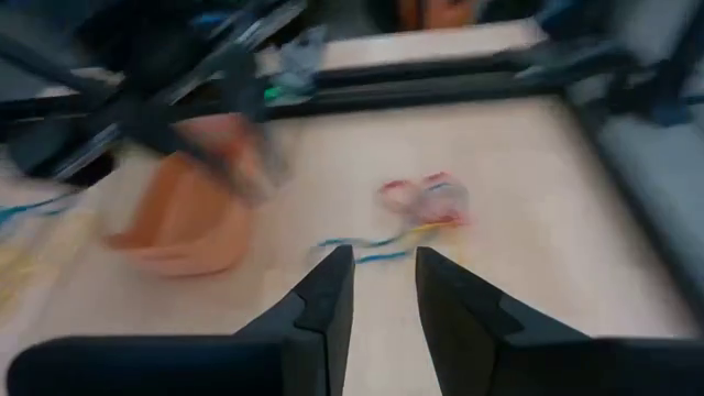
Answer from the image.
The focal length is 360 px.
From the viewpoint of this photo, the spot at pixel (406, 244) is 11.9 inches away.
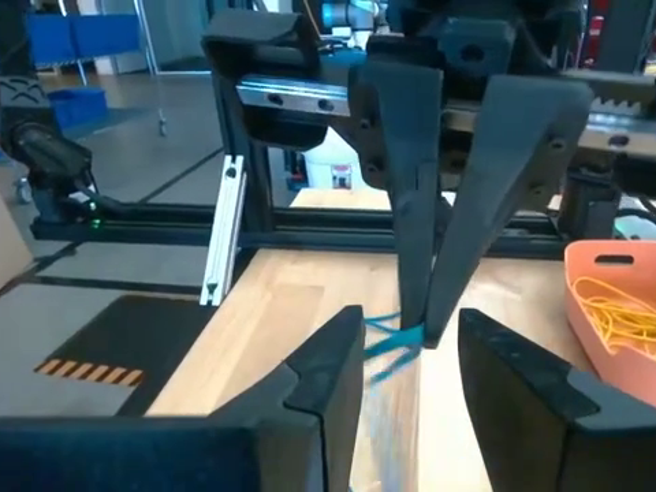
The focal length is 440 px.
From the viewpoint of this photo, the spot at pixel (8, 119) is 18.8 inches away.
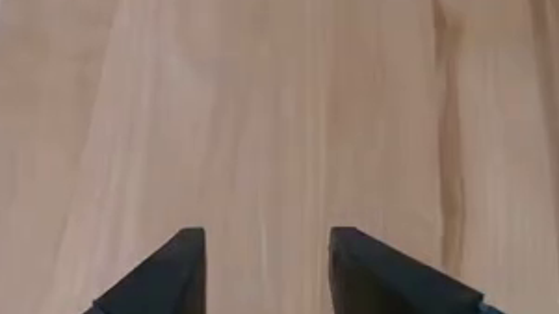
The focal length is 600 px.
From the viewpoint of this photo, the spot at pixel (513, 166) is 10.2 inches away.
